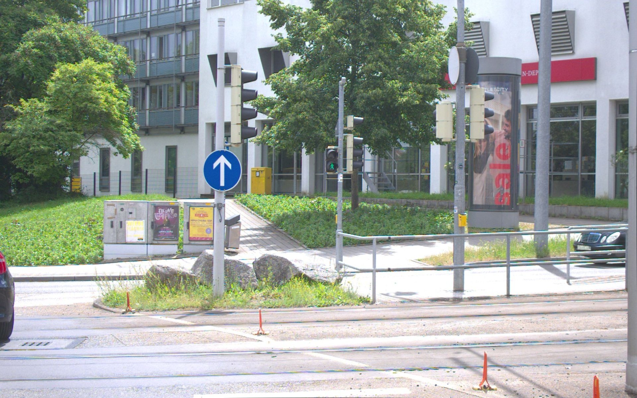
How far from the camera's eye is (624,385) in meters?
9.09

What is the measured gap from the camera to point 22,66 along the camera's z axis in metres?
50.5

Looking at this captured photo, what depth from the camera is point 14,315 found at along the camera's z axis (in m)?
11.5

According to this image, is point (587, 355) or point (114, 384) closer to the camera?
point (114, 384)

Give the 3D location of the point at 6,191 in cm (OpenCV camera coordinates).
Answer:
(-1421, -17, 5214)

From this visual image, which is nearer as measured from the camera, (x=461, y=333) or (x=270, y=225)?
(x=461, y=333)

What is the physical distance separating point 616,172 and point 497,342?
27.8 metres

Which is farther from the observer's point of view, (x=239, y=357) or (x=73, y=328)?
(x=73, y=328)

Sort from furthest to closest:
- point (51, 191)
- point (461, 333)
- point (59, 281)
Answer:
point (51, 191)
point (59, 281)
point (461, 333)

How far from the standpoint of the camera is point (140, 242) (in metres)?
29.3

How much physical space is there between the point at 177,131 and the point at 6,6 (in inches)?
753

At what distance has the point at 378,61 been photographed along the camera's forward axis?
107ft

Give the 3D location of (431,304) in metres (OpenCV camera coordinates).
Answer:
(1.68, 1.60, 16.65)

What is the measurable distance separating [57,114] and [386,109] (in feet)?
64.8

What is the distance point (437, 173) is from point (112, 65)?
17.3 meters

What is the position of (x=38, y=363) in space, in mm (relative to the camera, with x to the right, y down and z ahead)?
(-2730, 1645, 11179)

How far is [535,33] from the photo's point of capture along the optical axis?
133ft

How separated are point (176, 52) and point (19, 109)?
873 inches

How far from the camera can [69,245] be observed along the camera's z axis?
32.2m

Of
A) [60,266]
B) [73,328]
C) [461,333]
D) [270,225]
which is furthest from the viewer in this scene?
[270,225]

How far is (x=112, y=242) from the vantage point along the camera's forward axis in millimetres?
30640

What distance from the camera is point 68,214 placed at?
43.8 m

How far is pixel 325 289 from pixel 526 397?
8464 millimetres
